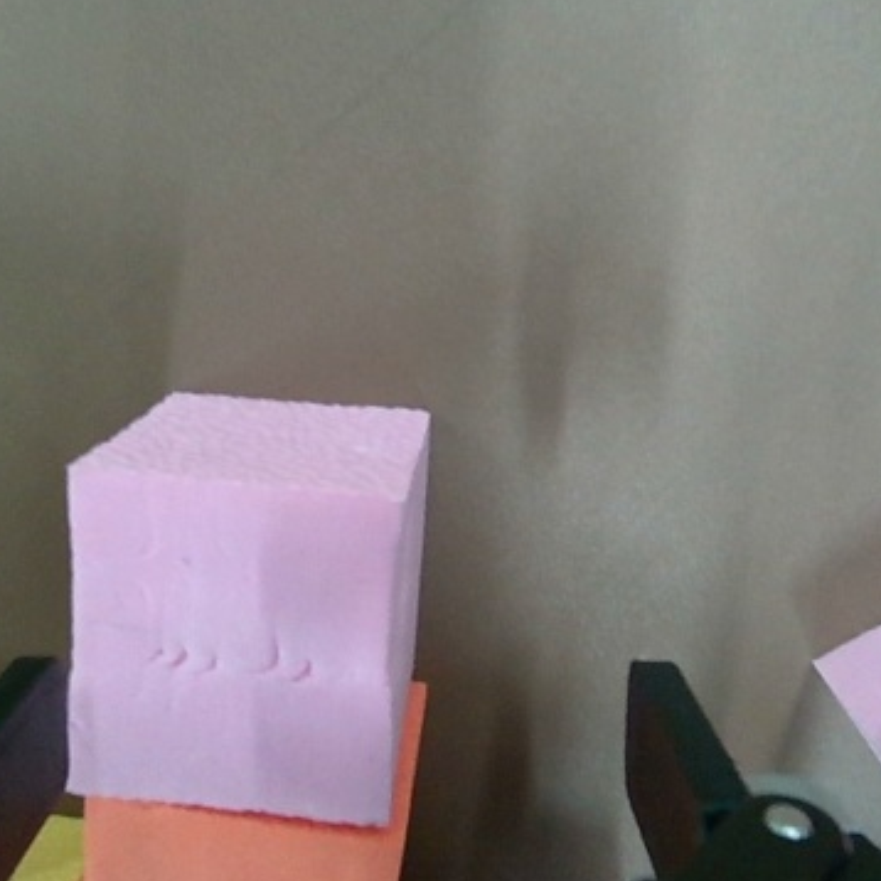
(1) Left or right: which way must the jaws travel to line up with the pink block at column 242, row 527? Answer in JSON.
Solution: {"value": "left"}
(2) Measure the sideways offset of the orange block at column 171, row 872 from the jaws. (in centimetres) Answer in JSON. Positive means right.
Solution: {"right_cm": -3}
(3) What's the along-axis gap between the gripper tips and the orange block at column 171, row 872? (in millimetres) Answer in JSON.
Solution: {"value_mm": 6}
